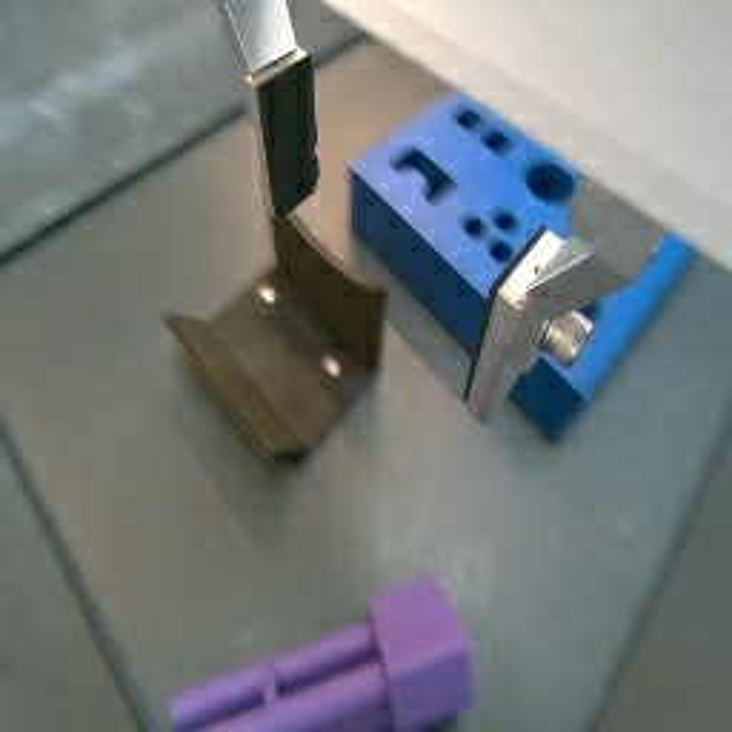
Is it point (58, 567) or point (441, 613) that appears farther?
point (58, 567)

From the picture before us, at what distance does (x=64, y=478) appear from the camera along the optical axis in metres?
0.303

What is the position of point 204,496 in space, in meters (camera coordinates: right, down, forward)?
(-0.103, 0.066, 0.300)

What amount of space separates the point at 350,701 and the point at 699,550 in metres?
0.228

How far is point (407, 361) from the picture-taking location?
0.351 m

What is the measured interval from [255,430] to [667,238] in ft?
1.090

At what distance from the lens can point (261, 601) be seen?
0.891 feet

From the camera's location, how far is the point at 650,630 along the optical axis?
260 millimetres

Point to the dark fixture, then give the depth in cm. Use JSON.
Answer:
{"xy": [287, 358], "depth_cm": 34.1}

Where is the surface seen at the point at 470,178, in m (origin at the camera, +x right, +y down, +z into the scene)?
(0.094, -0.117, 0.371)

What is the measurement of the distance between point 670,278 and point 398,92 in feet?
1.059

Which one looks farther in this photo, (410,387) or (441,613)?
(410,387)

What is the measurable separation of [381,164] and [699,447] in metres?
0.292

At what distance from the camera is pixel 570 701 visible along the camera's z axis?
0.825 ft

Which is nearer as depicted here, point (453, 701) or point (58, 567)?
point (453, 701)

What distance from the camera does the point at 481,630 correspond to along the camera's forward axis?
0.877 feet

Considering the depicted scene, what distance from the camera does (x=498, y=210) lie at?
35.6 cm

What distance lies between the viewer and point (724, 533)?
0.274m
